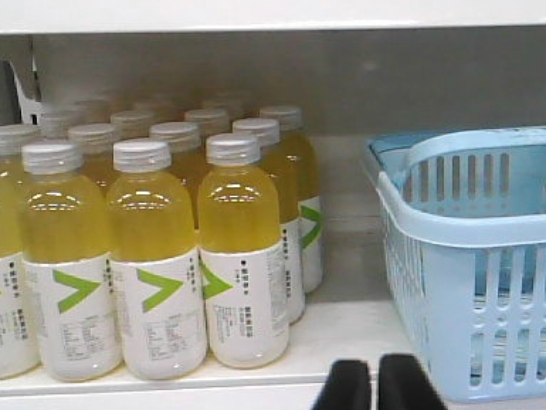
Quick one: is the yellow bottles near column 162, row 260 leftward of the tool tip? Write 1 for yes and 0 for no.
1
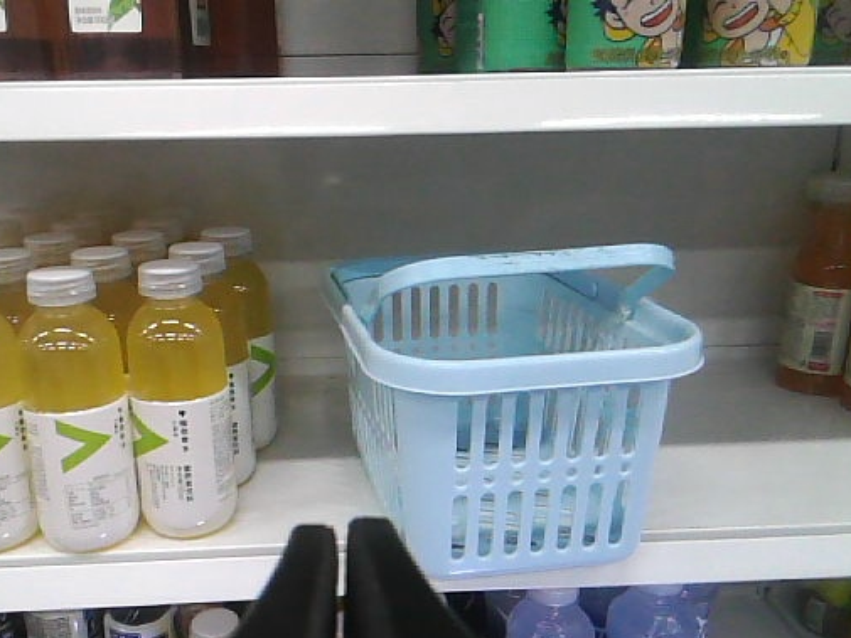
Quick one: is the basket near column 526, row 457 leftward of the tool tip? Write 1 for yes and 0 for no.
0
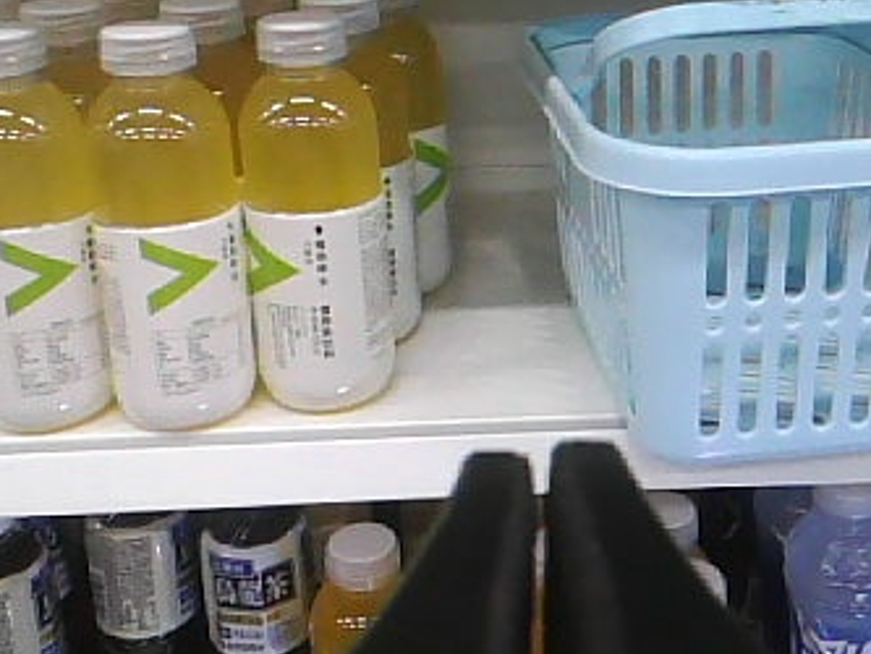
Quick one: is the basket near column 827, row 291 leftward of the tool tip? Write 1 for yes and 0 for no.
0
